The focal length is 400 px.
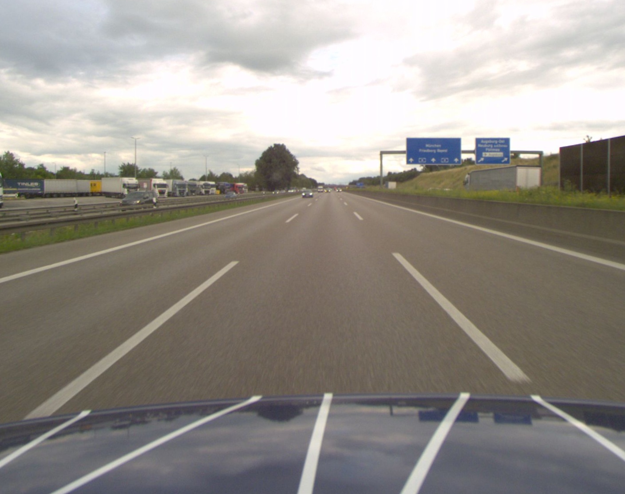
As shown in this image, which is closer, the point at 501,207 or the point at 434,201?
the point at 501,207

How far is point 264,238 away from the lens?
13.9 metres

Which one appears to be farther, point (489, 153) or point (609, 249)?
point (489, 153)

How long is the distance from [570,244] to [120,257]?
1133 cm

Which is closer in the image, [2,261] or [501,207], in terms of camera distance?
[2,261]

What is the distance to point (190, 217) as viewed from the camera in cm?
2546

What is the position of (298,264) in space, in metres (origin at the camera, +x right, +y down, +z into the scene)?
(-0.28, 0.34, 9.02)

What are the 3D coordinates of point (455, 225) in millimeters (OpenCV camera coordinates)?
(5672, -878, 15780)

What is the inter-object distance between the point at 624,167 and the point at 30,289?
52372 millimetres

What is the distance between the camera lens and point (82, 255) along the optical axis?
11437mm

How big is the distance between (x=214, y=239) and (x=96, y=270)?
5.08 m

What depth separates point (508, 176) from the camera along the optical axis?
1664 inches

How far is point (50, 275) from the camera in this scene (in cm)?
876

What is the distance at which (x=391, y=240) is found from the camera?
1216 centimetres

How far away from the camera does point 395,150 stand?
62.5 m

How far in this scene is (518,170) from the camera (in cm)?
3975

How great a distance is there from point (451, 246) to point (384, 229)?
4843 millimetres

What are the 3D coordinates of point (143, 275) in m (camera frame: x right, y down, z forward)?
(-3.42, 0.52, 8.54)

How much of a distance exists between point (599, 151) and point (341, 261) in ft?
166

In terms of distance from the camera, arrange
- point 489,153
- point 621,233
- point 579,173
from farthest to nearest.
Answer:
1. point 489,153
2. point 579,173
3. point 621,233

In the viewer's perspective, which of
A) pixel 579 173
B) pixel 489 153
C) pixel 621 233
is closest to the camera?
pixel 621 233

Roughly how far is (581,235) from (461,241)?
3068 mm

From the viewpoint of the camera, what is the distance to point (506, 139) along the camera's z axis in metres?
61.0
